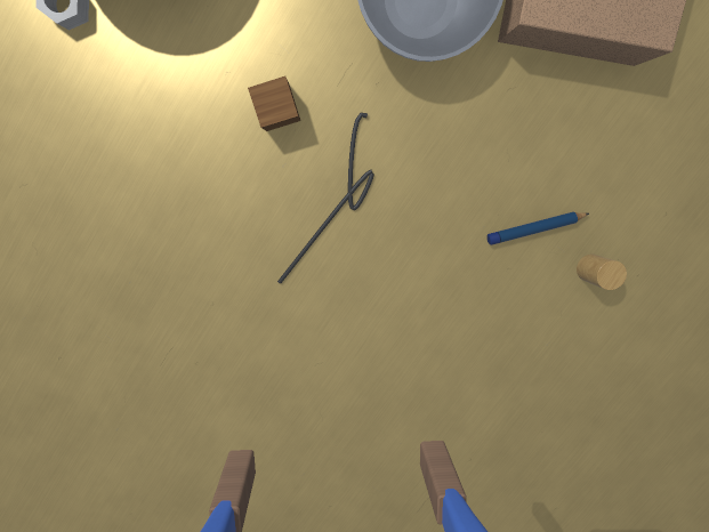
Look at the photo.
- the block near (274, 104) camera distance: 14.1 in.
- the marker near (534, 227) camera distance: 16.2 in.
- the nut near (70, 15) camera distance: 13.8 in.
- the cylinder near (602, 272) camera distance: 15.6 in.
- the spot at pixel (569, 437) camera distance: 18.5 in.
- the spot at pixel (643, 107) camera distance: 15.9 in.
